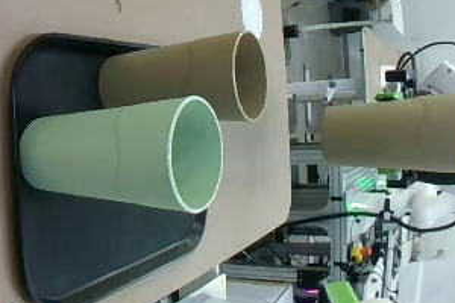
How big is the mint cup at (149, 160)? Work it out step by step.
True span ≈ 17.0 cm
Endpoints: (25, 178), (222, 150)
Span in the image = √((222 − 25)² + (178 − 150)²) = 199 px
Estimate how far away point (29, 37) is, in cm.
48.6
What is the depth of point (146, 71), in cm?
52.9
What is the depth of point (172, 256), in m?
0.66
